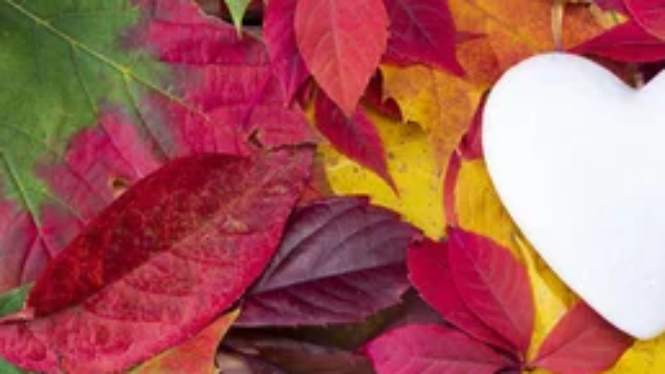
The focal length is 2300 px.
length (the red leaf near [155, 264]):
8.5 cm.
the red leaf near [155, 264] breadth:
3.6 cm.
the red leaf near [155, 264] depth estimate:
54.0 cm.
